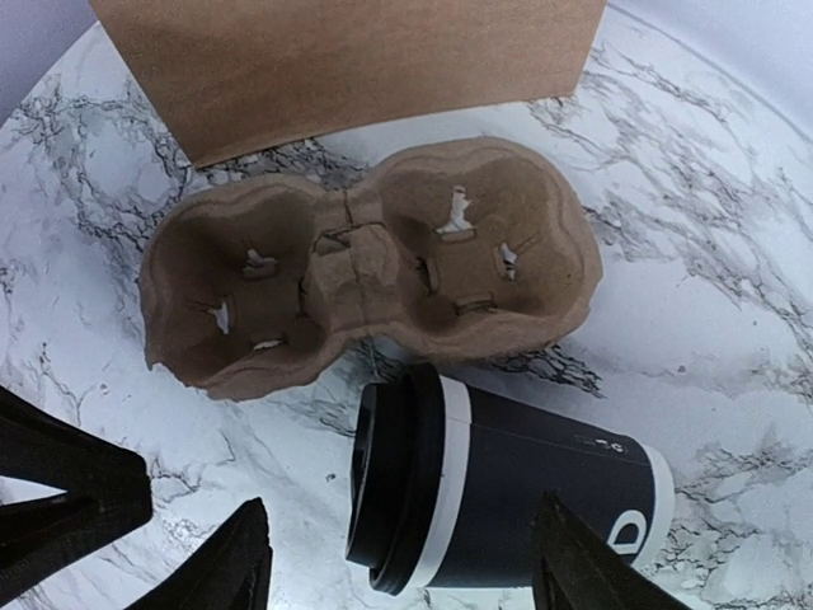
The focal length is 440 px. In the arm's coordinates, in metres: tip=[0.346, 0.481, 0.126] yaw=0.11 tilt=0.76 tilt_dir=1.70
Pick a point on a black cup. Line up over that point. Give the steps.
Black cup: at (455, 460)
Where the gripper would land: (401, 505)
Offset right in the image ~ 0.017 m
Offset up in the image ~ 0.013 m
Image right, in the arm's axes = (cos(yaw), sin(yaw)) = (cos(0.11), sin(0.11)) = (0.994, 0.110)
Image up, in the arm's axes = (-sin(yaw), cos(yaw)) = (-0.110, 0.994)
Move = offset right * image right + offset up * image up = 0.017 * (0.994, 0.110) + 0.013 * (-0.110, 0.994) = (0.015, 0.015) m
New position = tip + move = (0.346, 0.481) + (0.015, 0.015) = (0.361, 0.496) m
Length of the move = sqrt(0.015**2 + 0.015**2) = 0.021 m
Lined up before the move (within 0.02 m)? 0.021 >= 0.02, so no
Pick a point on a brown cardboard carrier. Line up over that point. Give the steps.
Brown cardboard carrier: at (459, 254)
Where the gripper would land: (401, 505)
Offset right in the image ~ 0.031 m
Offset up in the image ~ 0.115 m
Image right, in the arm's axes = (cos(yaw), sin(yaw)) = (cos(0.11), sin(0.11)) = (0.994, 0.110)
Image up, in the arm's axes = (-sin(yaw), cos(yaw)) = (-0.110, 0.994)
Move = offset right * image right + offset up * image up = 0.031 * (0.994, 0.110) + 0.115 * (-0.110, 0.994) = (0.018, 0.118) m
New position = tip + move = (0.346, 0.481) + (0.018, 0.118) = (0.364, 0.599) m
Length of the move = sqrt(0.018**2 + 0.118**2) = 0.119 m
Lined up before the move (within 0.02 m)? 0.119 >= 0.02, so no
